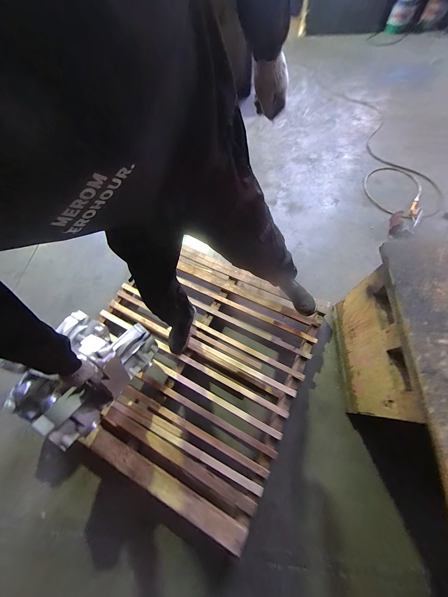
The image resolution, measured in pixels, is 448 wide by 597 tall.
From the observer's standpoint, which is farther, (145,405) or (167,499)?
(145,405)

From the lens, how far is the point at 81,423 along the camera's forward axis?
0.77 m

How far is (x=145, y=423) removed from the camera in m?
1.08

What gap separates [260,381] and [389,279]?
78.8 cm

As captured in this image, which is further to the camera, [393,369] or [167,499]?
[167,499]

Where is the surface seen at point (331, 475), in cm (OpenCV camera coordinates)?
(51.5, 84.9, 104.3)

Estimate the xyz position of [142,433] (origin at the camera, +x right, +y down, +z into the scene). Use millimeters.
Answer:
(-399, 664, 1064)

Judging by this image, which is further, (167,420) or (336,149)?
(336,149)

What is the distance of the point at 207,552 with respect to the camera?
1038 mm

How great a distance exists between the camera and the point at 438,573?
33.82 inches

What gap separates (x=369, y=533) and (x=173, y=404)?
3.424 feet

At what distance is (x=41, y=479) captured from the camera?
134.3 centimetres

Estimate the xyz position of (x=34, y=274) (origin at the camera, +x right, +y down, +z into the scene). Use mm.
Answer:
(-1219, -157, 1402)

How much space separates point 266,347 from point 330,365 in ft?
1.19

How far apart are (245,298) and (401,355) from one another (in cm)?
75.1

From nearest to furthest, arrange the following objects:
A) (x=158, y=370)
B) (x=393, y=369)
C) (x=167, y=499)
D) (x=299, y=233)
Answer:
(x=393, y=369) → (x=167, y=499) → (x=158, y=370) → (x=299, y=233)

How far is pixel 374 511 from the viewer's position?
101.6 cm

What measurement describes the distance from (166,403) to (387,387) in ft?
3.22

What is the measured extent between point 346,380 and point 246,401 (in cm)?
53.7

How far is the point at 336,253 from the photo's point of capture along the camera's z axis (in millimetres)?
1548

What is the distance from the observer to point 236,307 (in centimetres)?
126.5

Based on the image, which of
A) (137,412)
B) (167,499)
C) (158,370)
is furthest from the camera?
(158,370)

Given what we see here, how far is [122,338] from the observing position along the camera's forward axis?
89.8 centimetres
